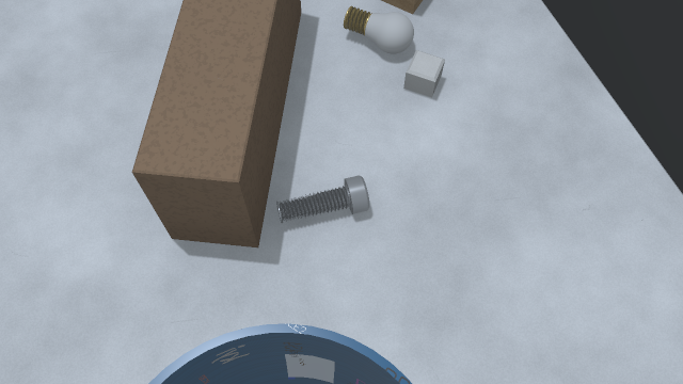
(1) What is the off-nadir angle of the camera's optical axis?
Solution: 27°
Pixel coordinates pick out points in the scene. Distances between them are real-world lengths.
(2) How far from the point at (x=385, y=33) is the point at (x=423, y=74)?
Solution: 3.3 cm
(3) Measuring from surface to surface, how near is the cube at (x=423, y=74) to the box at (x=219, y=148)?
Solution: 6.6 cm
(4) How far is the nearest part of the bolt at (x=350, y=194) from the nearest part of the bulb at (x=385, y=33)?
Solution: 8.5 cm
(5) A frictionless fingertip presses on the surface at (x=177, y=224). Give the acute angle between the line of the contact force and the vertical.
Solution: 90°
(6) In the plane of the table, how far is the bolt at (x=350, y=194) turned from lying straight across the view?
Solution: 14°
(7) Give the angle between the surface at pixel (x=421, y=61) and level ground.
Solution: 1°
